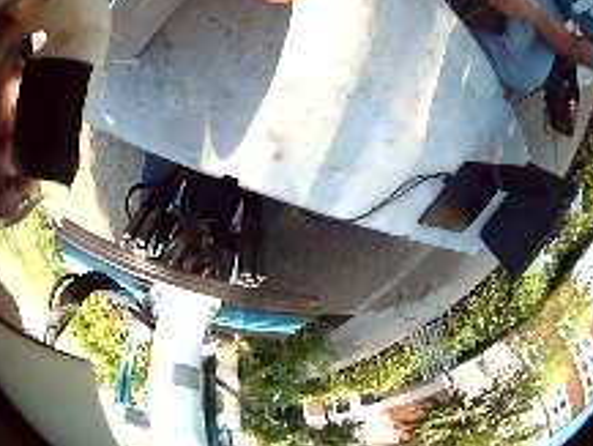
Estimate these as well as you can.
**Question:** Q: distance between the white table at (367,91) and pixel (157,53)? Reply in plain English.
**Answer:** 40.2 centimeters

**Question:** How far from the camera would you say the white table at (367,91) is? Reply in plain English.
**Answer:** Depth: 32.6 centimeters.

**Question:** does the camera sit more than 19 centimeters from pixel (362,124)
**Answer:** Yes

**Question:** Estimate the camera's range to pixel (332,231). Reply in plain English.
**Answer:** Depth: 133.5 centimeters.

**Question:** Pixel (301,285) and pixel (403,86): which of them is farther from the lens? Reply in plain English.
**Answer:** Pixel (301,285) is the more distant one.

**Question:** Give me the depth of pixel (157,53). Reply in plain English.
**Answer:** Its depth is about 22.9 centimeters.

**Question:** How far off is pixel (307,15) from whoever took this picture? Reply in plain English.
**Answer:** 22.1 centimeters.

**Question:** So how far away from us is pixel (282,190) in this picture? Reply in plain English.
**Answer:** Maybe 46.8 centimeters.

